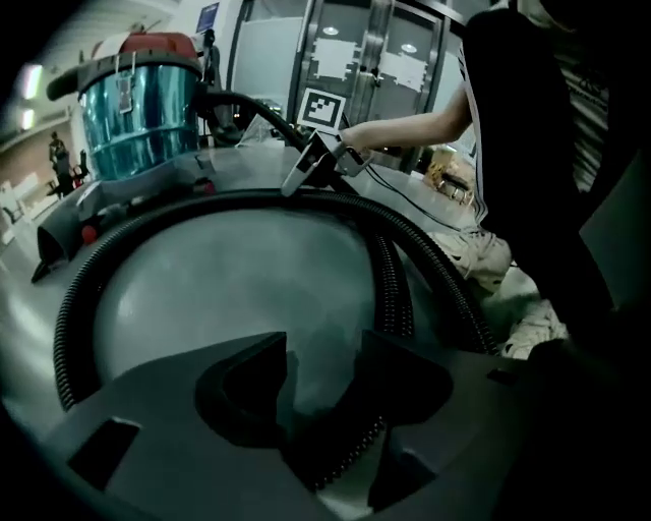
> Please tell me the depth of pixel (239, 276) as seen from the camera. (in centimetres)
17.2 cm
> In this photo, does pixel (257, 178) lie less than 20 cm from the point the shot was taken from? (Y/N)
N
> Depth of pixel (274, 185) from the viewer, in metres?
0.426 m
